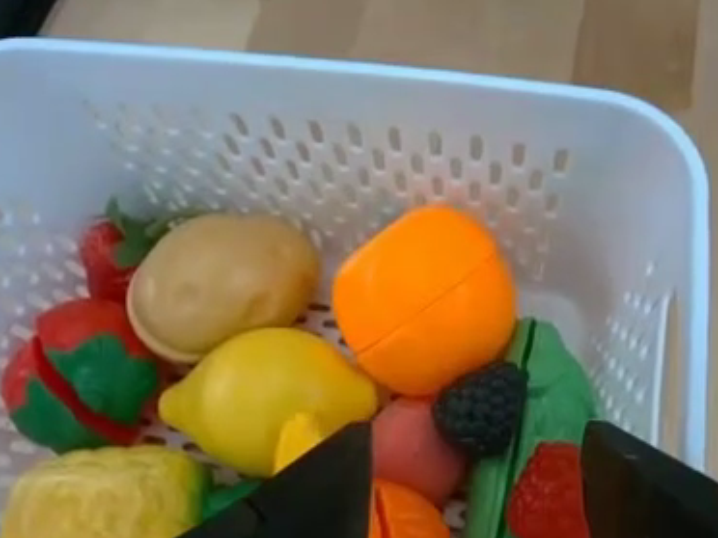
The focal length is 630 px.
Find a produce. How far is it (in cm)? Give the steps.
Position in the image: (284, 392)
Edge pixels: (191, 439), (343, 355)
Span in pixels = sqrt((343 - 191)^2 + (439 - 355)^2) = 174 px
Physical span ≈ 4.8 cm
Depth = focal length * physical span / span in pixels = 630 * 4.8 / 174 = 17.4 cm
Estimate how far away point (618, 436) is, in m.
0.096
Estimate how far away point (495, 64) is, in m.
0.255
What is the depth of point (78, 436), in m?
0.172
